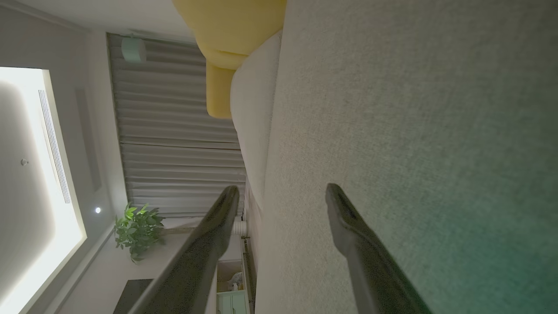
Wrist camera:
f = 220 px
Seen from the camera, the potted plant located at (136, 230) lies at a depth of 296.6 cm.
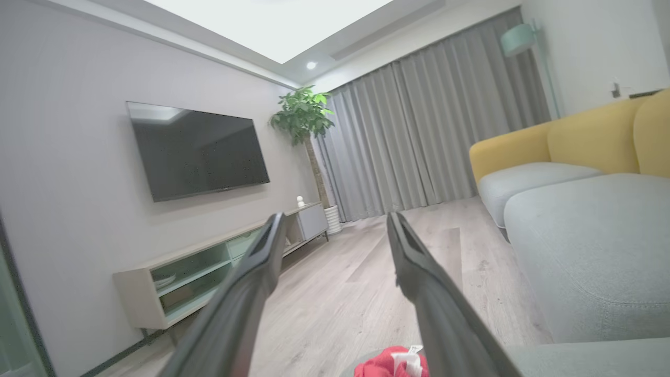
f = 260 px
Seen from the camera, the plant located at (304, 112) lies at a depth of 308.4 cm.
